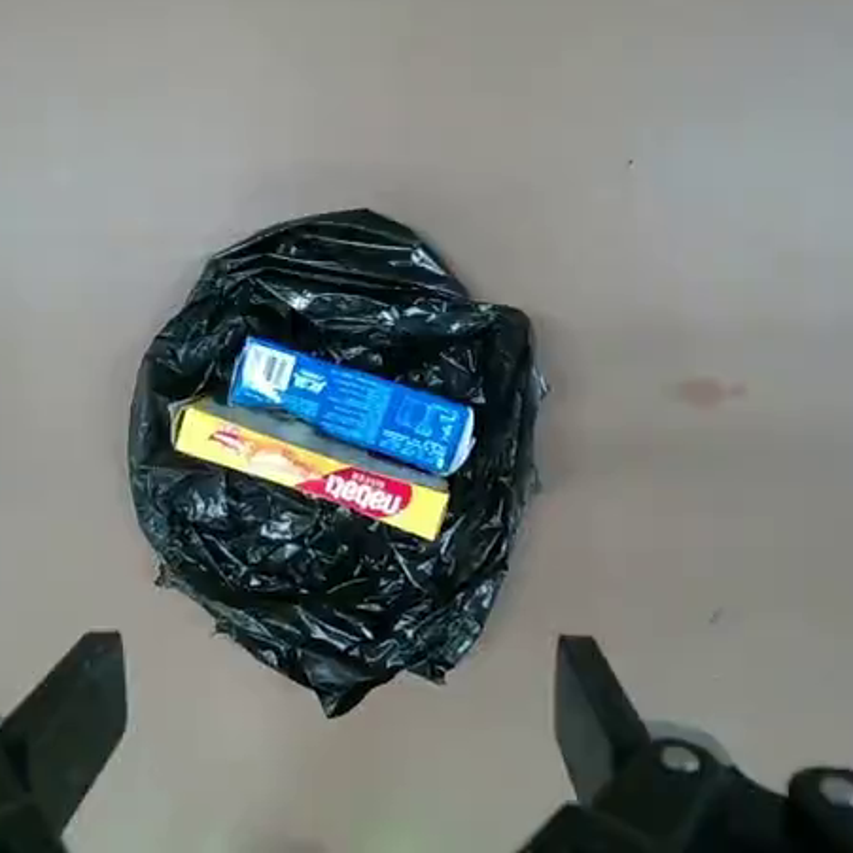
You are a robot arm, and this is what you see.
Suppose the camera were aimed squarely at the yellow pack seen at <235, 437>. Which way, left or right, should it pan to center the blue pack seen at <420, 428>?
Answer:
right
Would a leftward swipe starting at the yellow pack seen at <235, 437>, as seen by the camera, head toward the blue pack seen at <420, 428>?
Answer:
no
